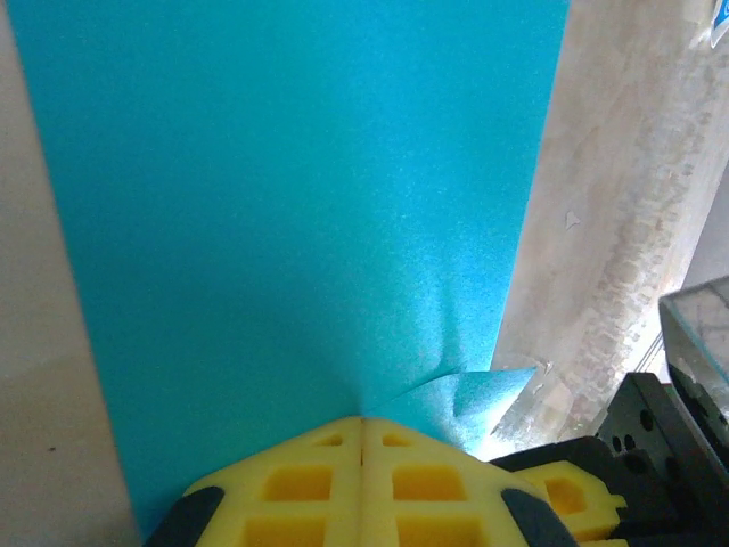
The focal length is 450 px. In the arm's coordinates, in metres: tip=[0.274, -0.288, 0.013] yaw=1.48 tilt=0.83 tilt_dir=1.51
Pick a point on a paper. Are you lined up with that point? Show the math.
Paper: at (296, 194)
Going straight down, the gripper lands at: (355, 436)
Error right in the picture ~ -0.014 m
Error up in the picture ~ 0.055 m
Picture right, in the arm's axes = (cos(yaw), sin(yaw)) = (cos(1.48), sin(1.48)) = (0.091, 0.996)
Picture up, in the arm's axes = (-sin(yaw), cos(yaw)) = (-0.996, 0.091)
Move = error right * picture right + error up * picture up = -0.014 * (0.091, 0.996) + 0.055 * (-0.996, 0.091) = (-0.056, -0.009) m
Goal = tip + move = (0.274, -0.288) + (-0.056, -0.009) = (0.218, -0.297) m
Distance to move = sqrt((-0.056)**2 + (-0.009)**2) = 0.057 m
Lined up (within 0.02 m)? 0.057 >= 0.02, so no
